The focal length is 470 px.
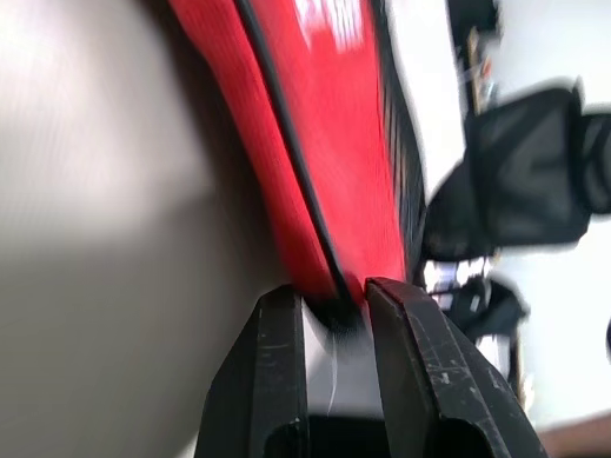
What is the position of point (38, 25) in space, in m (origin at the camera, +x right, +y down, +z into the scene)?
(-0.041, -0.031, 0.069)

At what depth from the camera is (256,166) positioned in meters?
0.08

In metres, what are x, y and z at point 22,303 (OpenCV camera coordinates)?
(-0.042, 0.011, 0.067)

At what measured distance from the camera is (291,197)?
81mm

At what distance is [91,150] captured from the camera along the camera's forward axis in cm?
7.6

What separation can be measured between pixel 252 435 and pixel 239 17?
0.199 feet

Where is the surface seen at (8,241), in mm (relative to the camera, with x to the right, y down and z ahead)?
(-43, 2, 66)

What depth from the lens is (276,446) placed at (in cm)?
6.0

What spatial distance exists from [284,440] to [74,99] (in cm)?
6.2

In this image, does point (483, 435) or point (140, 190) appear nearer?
point (483, 435)

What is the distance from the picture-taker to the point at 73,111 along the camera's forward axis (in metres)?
0.07

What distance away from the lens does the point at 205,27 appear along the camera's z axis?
0.07 m

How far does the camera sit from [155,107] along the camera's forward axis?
85 mm

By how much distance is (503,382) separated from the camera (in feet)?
0.22

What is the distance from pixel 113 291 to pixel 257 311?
0.03m

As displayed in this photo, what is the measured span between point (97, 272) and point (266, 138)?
0.118 feet

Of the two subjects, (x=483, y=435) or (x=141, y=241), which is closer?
(x=483, y=435)

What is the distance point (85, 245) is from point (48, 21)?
0.116 feet

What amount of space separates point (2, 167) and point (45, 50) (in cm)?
2.0

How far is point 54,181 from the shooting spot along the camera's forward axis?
0.07 m
